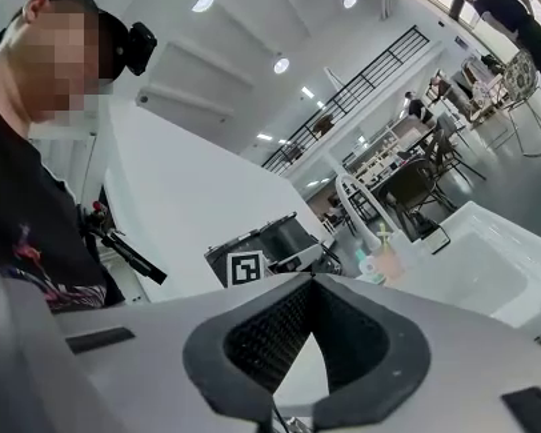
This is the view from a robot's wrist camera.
- Please tell me whether the point at x=197, y=49 or the cup at x=388, y=260 is farther from the camera.
= point at x=197, y=49
- Determine whether the point at x=200, y=252 is positioned farther from the camera than the point at x=385, y=279.
= yes
- Give the depth of the point at x=336, y=99 relative to the camera. (Unit: meters) Just the number.
= 5.19
- How far does the camera sit from the point at x=316, y=37 (meters)? Just the number.
= 4.44
- Report the depth value at the point at x=257, y=143. (Unit: meters) Just the number.
= 6.09
- Tell me the distance between the cup at x=388, y=260 and the point at x=316, y=37. (Unit: meters) Just the number.
= 6.74
- What is the depth value of the point at x=233, y=116 (meters)? Just the number.
= 5.58
